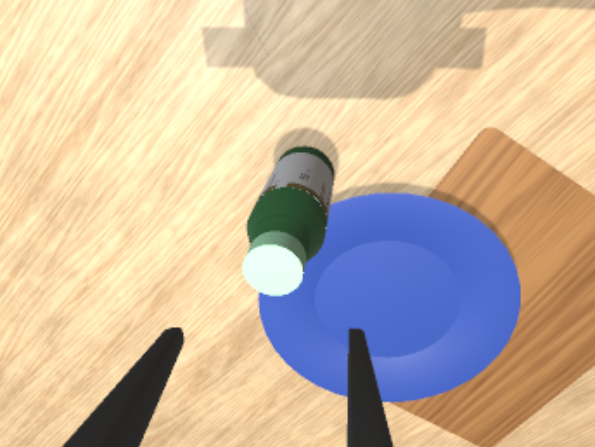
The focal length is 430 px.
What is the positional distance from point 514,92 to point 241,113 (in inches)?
7.54

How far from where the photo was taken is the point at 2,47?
1.023 ft

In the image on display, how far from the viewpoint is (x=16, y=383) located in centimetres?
48.1

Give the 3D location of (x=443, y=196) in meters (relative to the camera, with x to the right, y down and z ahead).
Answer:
(0.112, -0.021, 0.316)

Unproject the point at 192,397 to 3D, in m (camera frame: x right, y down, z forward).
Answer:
(-0.104, 0.175, 0.459)

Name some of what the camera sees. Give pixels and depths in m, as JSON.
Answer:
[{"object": "plate", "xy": [402, 295], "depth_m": 0.360}, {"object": "bottle", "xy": [289, 220], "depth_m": 0.226}]

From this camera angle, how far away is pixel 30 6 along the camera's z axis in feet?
0.969

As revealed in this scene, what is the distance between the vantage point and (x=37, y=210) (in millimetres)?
374

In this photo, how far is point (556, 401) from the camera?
400 mm

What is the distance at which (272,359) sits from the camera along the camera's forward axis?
16.55 inches

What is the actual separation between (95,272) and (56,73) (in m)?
0.169

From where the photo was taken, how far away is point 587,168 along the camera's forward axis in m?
0.289

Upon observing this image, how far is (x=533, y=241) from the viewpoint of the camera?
1.058 ft

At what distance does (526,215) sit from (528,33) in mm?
134
